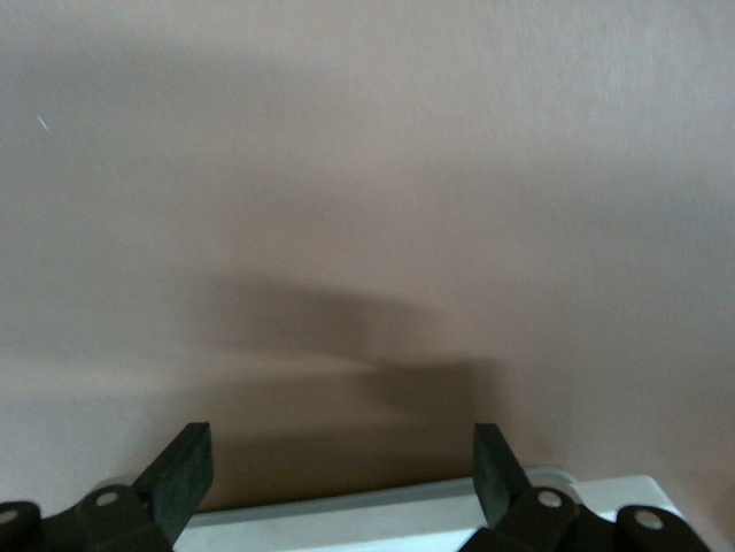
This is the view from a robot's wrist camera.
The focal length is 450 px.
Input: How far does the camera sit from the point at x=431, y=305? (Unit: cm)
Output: About 20.1 cm
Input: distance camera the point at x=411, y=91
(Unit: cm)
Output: About 16.3 cm
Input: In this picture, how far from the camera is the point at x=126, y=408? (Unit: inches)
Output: About 8.9 in
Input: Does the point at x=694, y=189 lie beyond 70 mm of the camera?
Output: Yes
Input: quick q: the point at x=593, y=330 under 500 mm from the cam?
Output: Yes
